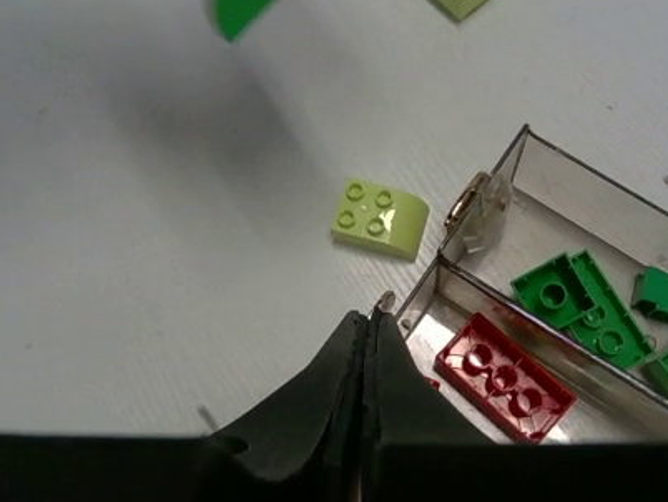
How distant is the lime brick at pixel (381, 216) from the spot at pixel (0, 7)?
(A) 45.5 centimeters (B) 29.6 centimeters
(B) 29.6 centimeters
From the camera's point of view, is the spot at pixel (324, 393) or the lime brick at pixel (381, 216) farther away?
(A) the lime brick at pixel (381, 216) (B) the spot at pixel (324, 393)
(A) the lime brick at pixel (381, 216)
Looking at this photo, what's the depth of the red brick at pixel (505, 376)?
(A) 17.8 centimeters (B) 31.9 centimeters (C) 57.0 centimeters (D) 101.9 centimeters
(B) 31.9 centimeters
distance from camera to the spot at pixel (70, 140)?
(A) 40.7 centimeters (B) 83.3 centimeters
(A) 40.7 centimeters
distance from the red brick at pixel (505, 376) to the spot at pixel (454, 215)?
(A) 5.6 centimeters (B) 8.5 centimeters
(B) 8.5 centimeters
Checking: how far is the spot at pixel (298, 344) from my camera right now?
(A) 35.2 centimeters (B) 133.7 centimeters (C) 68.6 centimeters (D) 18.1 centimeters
(A) 35.2 centimeters
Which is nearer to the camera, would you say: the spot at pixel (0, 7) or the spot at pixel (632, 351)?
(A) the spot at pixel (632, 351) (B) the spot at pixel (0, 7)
(A) the spot at pixel (632, 351)
